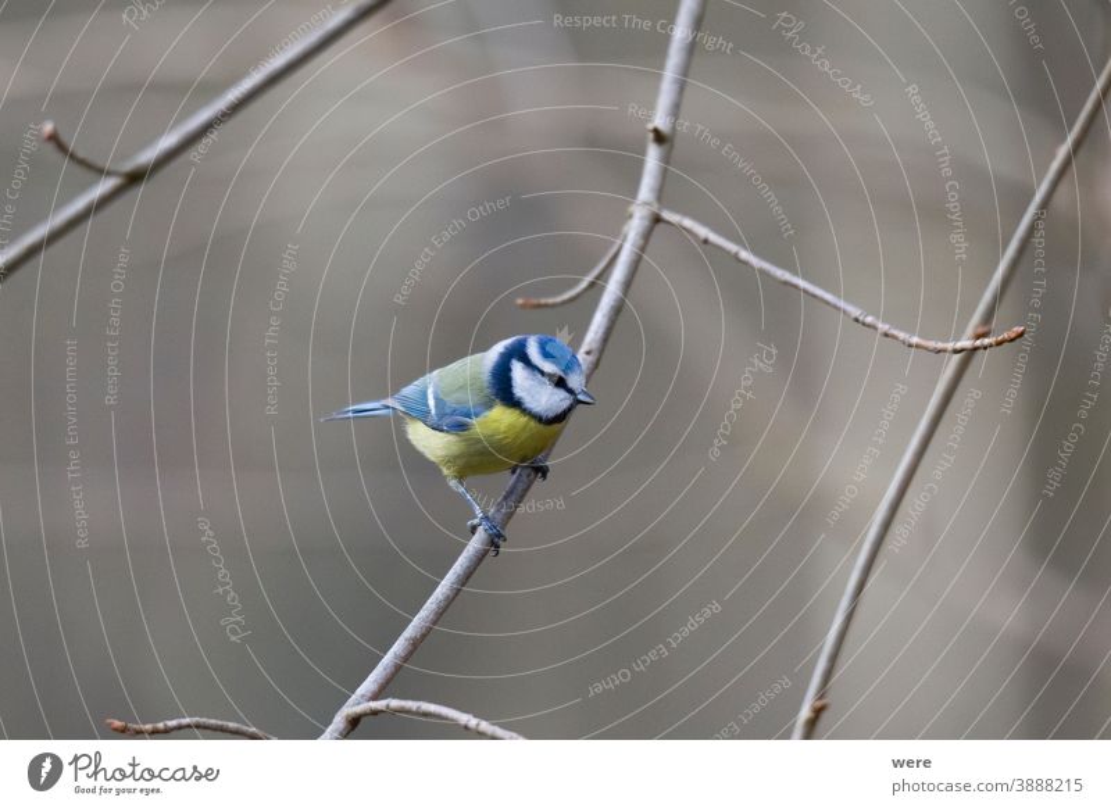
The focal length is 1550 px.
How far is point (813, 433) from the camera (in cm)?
51.6
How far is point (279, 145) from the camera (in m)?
0.434
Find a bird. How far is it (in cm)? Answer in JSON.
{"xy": [488, 413], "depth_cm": 41.0}
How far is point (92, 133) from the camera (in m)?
0.417
